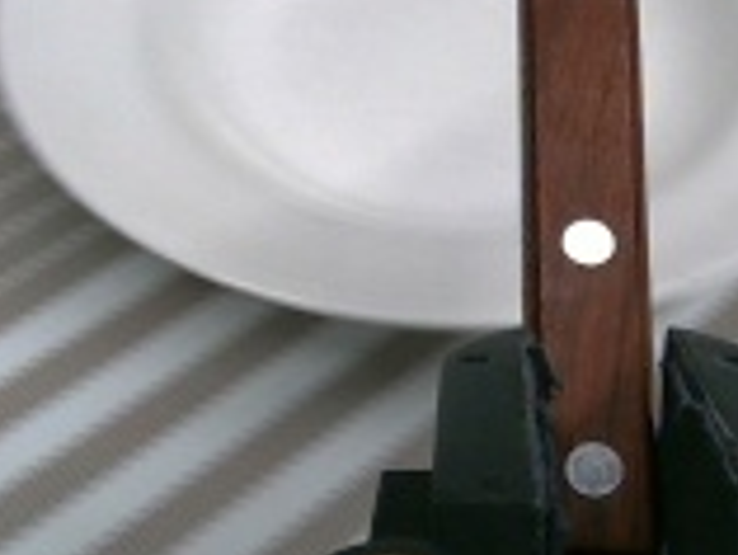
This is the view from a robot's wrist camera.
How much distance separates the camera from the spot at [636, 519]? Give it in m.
0.090
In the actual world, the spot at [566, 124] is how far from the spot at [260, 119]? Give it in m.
0.163
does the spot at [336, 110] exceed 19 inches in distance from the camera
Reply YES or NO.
NO.
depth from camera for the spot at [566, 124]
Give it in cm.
11.0
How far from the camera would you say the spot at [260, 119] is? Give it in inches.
10.4
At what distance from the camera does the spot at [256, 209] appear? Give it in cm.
22.0
